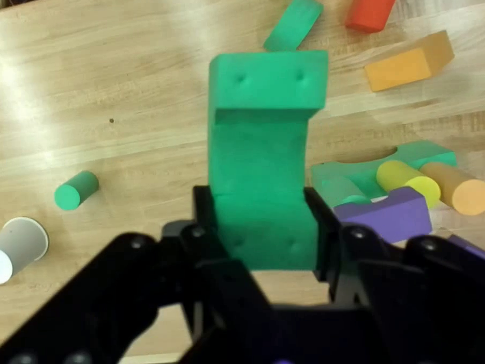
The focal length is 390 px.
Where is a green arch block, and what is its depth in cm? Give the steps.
Pixel: (264, 149)
Opposite edges: (262, 268), (269, 53)
Size in the image = √((269 − 262)² + (268 − 53)²) = 215 px
Physical size ≈ 7.6 cm
Depth = focal length × physical size ÷ size in the image = 390 × 7.6 ÷ 215 = 13.8 cm
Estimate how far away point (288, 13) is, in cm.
47.1
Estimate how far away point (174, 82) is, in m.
0.547
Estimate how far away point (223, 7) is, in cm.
51.5
